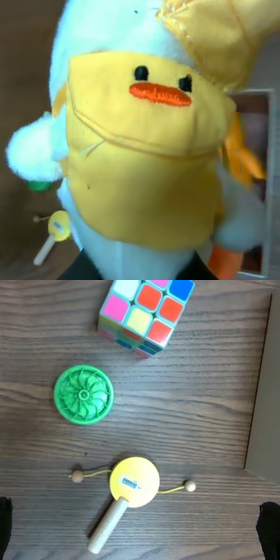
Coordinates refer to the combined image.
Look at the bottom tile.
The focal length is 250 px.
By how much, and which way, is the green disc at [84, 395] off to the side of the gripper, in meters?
0.044 m left
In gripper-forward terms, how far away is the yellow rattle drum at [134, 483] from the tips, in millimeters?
Around 124 mm
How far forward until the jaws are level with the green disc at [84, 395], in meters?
Around 0.133 m
